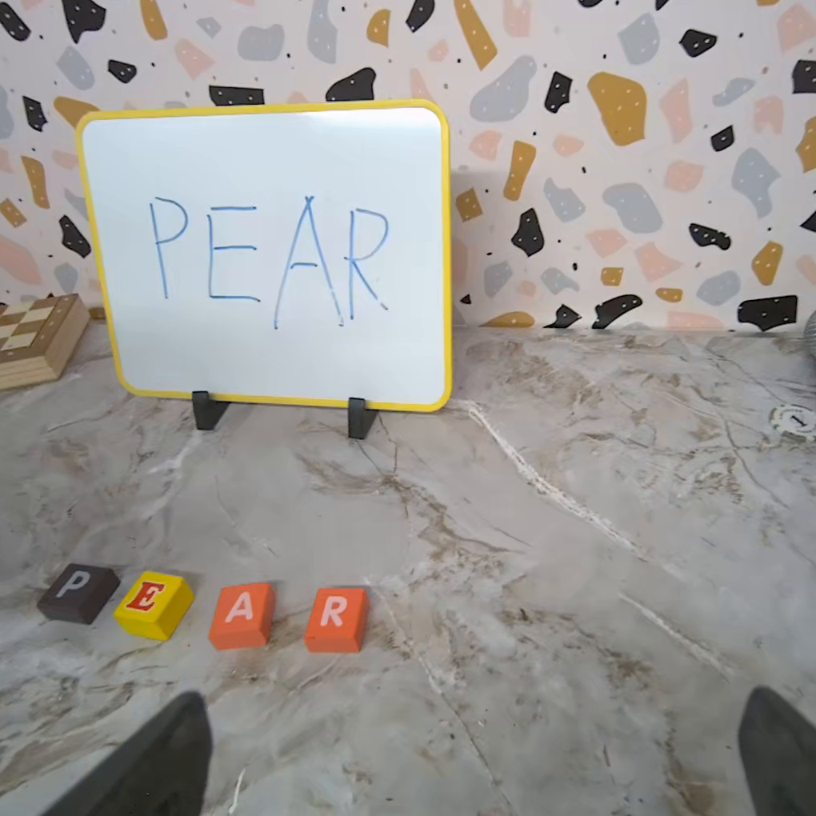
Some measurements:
Say how far the tool tip is from the small whiteboard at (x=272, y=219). I need it in cm.
Answer: Roughly 40.2 cm
Compute the distance between the fingertips and the wood block at (x=74, y=599). I need it in cm.
Answer: Roughly 33.6 cm
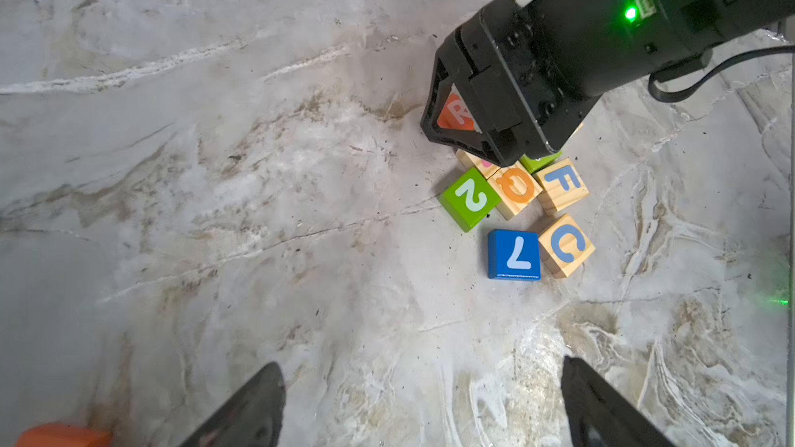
Say how far the tool tip is from the wood block at (x=558, y=177). I need it in cm.
Answer: Roughly 17.5 cm
Compute the distance between the fingertips and the blue cube. I need it in cm.
Answer: Roughly 12.7 cm
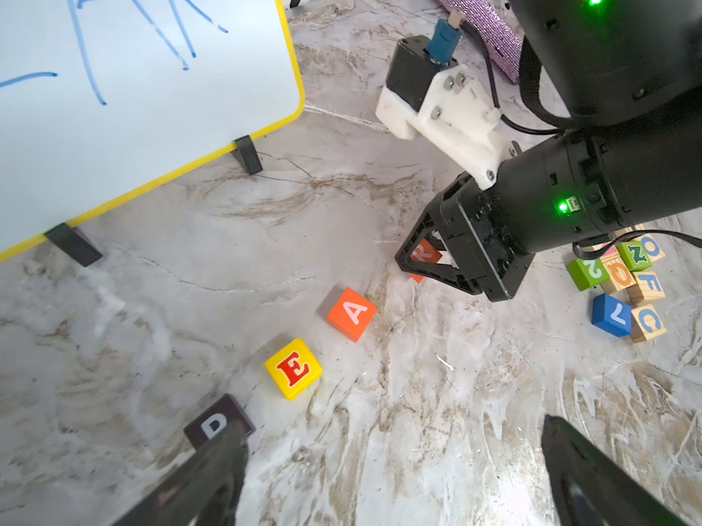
Say how far the tool tip is from the whiteboard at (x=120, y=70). I need it in cm.
Answer: Roughly 26.8 cm
Compute the distance between the fingertips and the blue cube. I need it in cm.
Answer: Roughly 29.2 cm
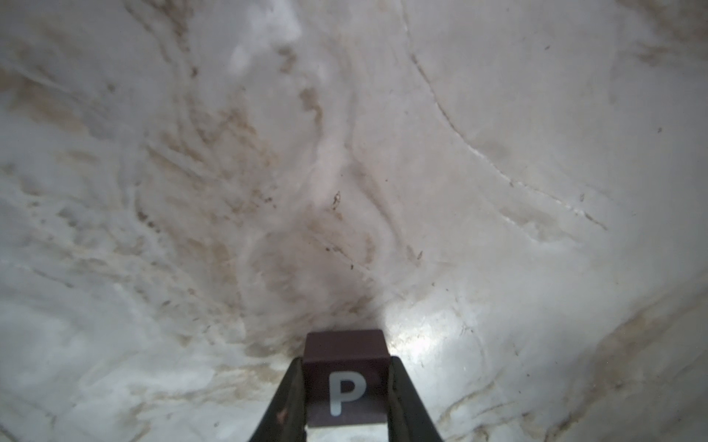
Say how far the tool tip is from the block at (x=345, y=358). I need it in cm.
Answer: Roughly 1.5 cm
